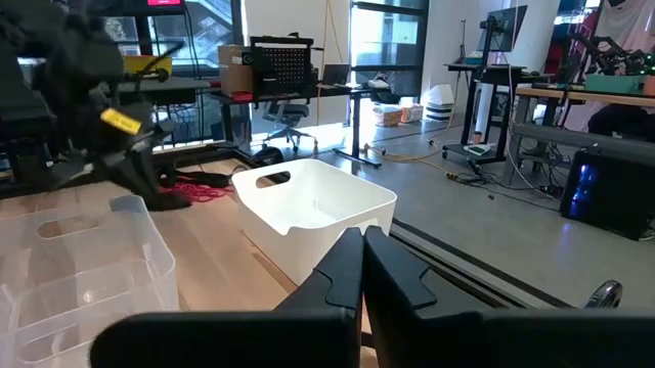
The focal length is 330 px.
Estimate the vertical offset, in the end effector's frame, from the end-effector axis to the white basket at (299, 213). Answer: 163 mm down
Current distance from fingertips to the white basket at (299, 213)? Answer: 411 mm
